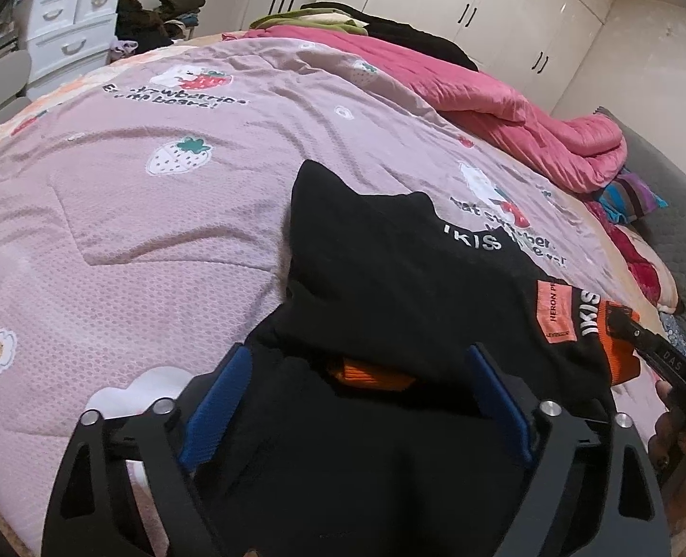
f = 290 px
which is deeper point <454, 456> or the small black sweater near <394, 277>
The small black sweater near <394, 277>.

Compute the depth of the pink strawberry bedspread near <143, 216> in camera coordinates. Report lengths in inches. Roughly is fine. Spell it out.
Seven inches.

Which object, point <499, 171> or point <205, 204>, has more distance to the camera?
Point <499, 171>.

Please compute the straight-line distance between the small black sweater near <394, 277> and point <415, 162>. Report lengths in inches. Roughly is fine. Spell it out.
Eleven inches.

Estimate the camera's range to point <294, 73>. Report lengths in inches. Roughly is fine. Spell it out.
Nineteen inches.

